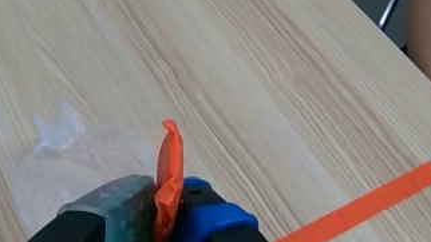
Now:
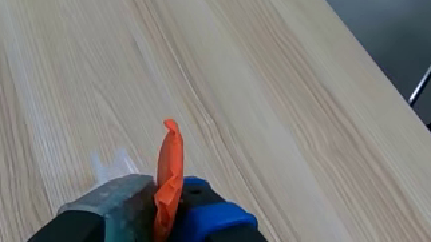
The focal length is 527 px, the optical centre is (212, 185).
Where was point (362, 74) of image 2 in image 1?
out of view
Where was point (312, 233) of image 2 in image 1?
[284, 170]
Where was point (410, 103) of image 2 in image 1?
[381, 27]
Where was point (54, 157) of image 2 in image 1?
[1, 124]
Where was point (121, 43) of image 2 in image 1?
out of view
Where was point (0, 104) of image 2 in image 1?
out of view
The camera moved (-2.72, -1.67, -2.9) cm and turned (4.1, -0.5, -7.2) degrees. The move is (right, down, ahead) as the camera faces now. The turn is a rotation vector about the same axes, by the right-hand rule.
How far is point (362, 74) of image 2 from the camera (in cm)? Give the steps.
In image 1: out of view, so can't triangulate
Depth ≈ 61.2 cm
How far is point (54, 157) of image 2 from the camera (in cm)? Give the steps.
In image 1: (1, 124)
Lens distortion: small
With the camera's turn undone = (1, 124) rotated by (-4.1, 0.5, 7.2) degrees = (15, 137)
Disparity in x = 15 - 54 = -39 px
Pixels from centre = 15 - 212 = -197 px
Depth = (focal length × move right - pixels from centre × move ahead) / disparity = (527 × (-2.72) - (-197) × (-2.9)) / (-39) = (-1433.44 - 571.3) / (-39) = -2004.74 / (-39) = 51.4 cm
